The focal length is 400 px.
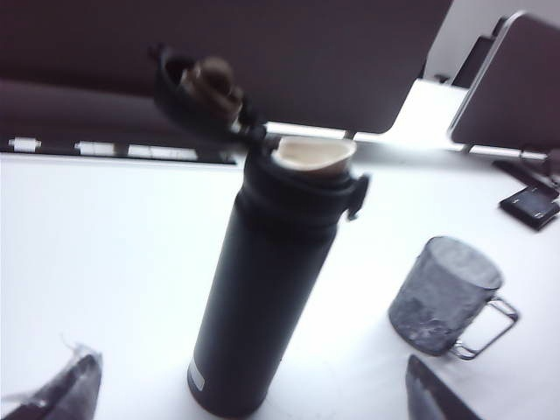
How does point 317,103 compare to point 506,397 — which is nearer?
point 506,397

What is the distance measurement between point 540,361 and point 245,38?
1.962 ft

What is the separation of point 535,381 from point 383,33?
1.982 ft

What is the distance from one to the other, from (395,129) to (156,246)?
31.47 inches

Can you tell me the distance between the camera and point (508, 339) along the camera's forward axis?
46.4cm

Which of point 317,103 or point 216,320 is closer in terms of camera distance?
point 216,320

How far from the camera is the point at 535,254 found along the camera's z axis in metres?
0.67

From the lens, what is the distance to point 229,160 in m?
0.63

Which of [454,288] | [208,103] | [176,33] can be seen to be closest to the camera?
[208,103]

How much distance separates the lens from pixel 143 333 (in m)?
0.33

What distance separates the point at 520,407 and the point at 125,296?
0.38 m

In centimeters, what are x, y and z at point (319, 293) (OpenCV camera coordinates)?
(3.5, 9.0, 43.2)

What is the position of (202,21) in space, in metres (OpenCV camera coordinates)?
(-0.127, -0.283, 0.596)

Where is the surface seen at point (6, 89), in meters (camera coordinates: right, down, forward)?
(-0.362, -0.156, 0.512)

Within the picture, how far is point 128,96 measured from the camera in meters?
0.58

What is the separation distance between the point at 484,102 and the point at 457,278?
752mm

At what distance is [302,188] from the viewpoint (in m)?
0.19

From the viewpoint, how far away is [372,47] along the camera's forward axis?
0.74m

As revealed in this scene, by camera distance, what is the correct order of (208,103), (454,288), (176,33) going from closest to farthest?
(208,103) < (454,288) < (176,33)

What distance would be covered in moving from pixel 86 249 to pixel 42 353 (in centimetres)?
11.9

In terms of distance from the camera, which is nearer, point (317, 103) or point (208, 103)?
point (208, 103)

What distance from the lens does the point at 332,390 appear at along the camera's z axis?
13.19 inches

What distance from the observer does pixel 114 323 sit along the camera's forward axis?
0.33 m
